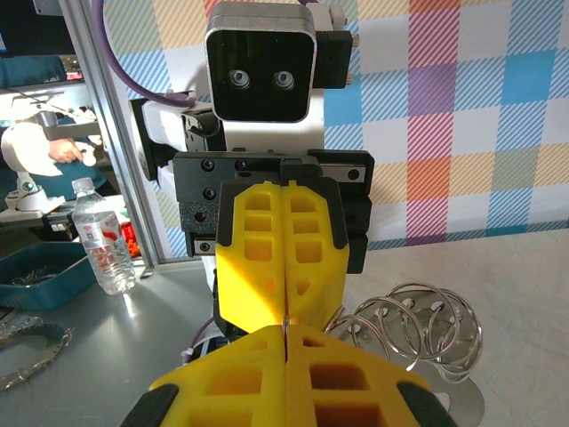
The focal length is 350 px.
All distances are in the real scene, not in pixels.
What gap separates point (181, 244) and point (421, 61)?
1.975 ft

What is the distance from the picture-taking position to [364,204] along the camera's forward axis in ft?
0.612

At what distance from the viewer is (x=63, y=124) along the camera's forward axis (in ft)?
2.808

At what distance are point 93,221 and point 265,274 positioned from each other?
60.4 cm

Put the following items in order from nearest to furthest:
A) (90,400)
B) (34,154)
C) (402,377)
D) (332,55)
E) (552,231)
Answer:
(402,377) → (332,55) → (90,400) → (552,231) → (34,154)

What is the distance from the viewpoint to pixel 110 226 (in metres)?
0.641

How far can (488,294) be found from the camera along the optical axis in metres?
0.545

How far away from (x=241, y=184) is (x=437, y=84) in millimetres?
624

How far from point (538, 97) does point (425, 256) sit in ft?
1.198

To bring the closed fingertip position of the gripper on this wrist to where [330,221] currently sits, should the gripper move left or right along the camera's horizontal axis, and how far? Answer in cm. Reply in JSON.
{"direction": "right", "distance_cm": 1.8}

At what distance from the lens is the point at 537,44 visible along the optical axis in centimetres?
61.4

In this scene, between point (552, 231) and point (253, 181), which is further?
point (552, 231)

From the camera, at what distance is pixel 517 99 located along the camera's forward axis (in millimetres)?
650

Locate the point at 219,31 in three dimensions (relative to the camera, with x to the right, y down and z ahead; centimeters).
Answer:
(-2.3, -6.9, 13.0)

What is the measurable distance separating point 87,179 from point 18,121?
43.6cm

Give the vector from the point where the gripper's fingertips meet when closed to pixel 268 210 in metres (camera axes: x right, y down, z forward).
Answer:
(-0.006, -0.037, 0.048)

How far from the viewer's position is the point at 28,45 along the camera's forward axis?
68.4 centimetres

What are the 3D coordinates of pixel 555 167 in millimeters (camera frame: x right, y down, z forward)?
(560, -96, 705)

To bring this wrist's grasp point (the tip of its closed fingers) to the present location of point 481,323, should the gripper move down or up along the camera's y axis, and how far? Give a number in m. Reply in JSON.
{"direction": "down", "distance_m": 0.119}

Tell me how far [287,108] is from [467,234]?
0.739 m

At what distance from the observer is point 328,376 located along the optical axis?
2.85 inches

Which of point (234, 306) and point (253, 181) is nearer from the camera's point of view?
point (234, 306)

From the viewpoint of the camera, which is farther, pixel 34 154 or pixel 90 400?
pixel 34 154

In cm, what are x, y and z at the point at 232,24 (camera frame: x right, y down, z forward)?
(-1.8, -7.1, 13.0)

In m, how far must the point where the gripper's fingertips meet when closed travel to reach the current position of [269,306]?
0.018

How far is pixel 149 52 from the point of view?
24.60 inches

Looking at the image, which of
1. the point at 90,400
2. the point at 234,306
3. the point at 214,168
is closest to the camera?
the point at 234,306
